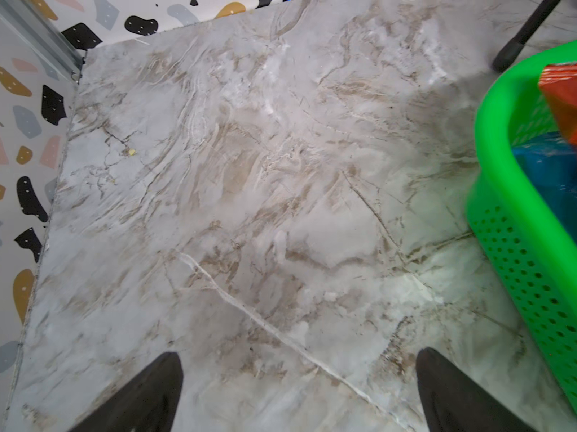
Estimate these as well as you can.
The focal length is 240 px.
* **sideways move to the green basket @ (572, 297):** 0.12 meters to the right
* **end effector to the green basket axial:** 0.02 meters
